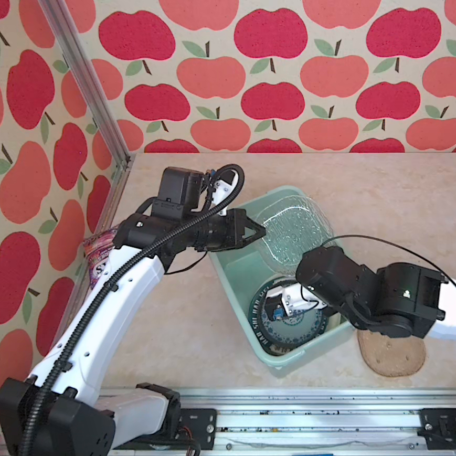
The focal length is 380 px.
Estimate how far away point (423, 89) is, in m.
1.097
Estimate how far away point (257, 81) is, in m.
1.079
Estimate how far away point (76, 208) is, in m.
1.024
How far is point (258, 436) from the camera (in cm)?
74.9
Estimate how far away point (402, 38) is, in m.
0.984
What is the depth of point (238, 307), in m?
0.717
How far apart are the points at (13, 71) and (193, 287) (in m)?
0.604
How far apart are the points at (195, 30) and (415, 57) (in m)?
0.575
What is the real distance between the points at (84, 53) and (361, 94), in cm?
75.1
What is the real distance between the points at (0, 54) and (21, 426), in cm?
67.4
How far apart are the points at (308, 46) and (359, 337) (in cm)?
72.8
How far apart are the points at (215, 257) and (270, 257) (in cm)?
13.2
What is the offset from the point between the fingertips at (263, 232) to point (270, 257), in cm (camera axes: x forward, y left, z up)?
-2.3, -1.5, -4.4
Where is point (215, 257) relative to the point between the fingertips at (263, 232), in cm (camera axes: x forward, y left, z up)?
4.3, 9.9, -5.6
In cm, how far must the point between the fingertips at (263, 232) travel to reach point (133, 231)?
27.4
